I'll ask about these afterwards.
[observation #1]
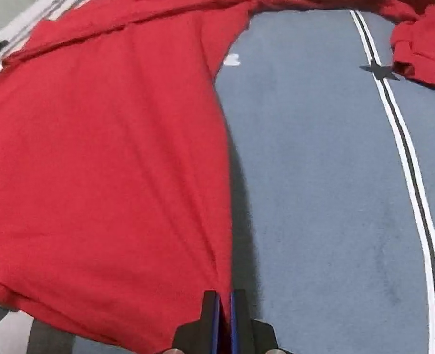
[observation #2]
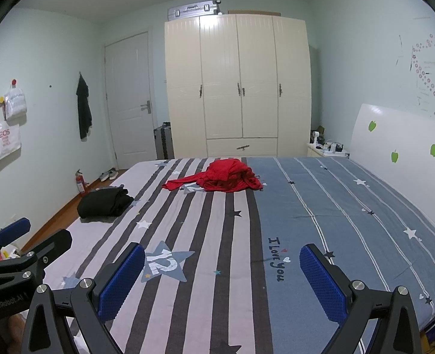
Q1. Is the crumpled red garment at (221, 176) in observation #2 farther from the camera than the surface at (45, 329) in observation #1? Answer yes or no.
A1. Yes.

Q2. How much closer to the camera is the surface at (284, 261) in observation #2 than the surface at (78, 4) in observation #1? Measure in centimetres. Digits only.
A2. 16.4

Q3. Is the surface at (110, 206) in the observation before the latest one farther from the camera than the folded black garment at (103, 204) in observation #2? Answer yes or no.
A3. No.

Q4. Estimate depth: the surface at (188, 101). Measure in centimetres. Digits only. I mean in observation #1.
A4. 23.5

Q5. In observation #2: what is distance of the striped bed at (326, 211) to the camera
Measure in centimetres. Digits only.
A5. 70.8

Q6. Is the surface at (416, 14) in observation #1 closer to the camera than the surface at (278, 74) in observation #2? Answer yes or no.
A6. Yes.

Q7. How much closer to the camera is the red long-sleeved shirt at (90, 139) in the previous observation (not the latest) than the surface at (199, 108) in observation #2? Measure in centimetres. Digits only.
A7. 158.3

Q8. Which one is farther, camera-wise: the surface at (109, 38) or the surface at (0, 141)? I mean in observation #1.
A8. surface at (109, 38)

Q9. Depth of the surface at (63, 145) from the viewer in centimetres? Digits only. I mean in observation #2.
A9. 163.3

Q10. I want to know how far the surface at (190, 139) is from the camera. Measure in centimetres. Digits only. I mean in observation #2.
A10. 195.5

